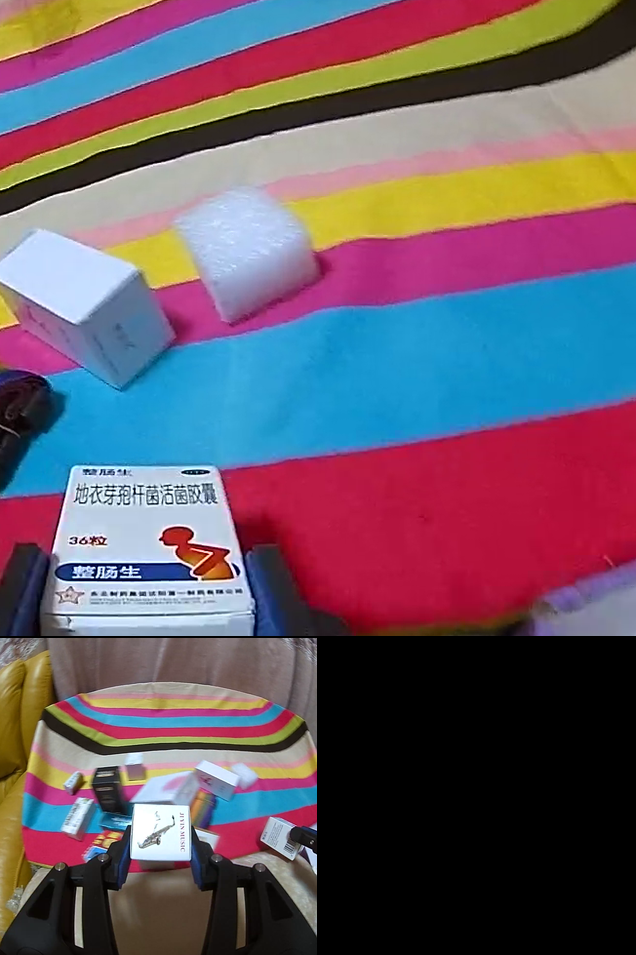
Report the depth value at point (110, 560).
10.8 cm.
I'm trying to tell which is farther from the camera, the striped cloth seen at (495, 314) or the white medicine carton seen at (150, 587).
The striped cloth.
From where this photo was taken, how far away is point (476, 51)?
37.9 cm.
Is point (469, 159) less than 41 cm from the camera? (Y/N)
Y.
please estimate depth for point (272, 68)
42.0 cm.
